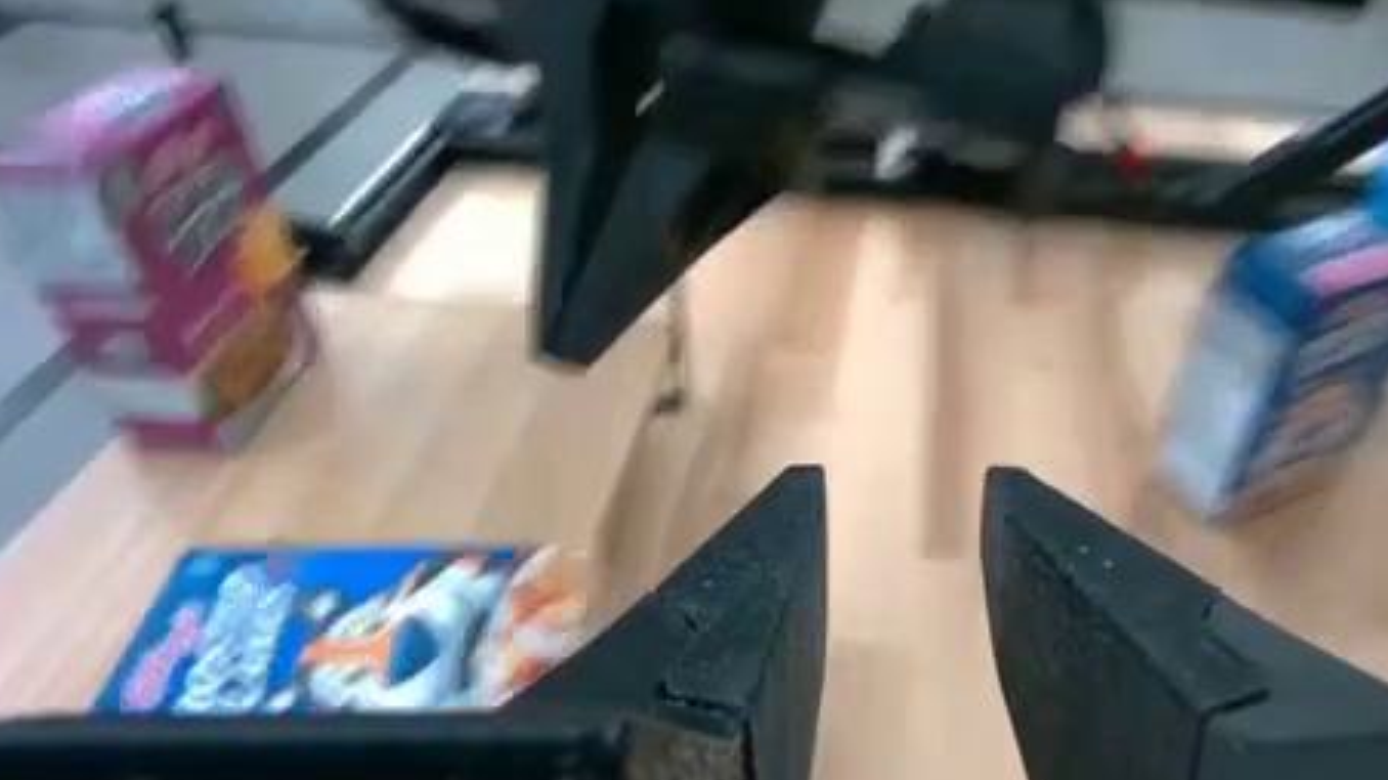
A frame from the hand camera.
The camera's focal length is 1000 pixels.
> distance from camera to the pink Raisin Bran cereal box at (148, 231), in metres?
0.321 metres.
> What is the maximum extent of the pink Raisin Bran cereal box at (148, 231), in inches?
5.1 inches.
